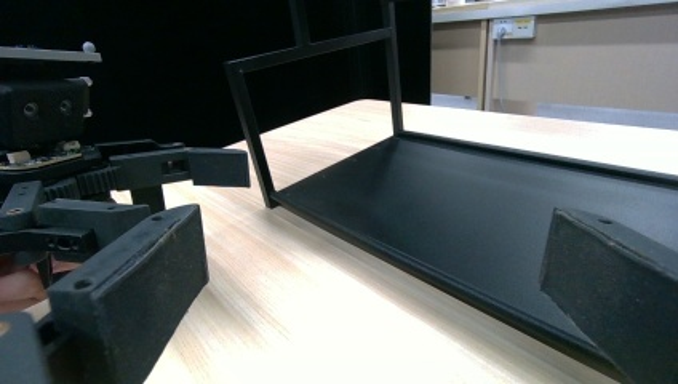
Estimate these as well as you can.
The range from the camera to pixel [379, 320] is 0.22 meters.
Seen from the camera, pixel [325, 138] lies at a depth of 0.54 meters.
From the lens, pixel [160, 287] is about 0.08 meters away.
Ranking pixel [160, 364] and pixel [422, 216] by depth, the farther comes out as pixel [422, 216].
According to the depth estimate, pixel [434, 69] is 1.91 meters from the camera.
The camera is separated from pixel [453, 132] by 0.50 meters.
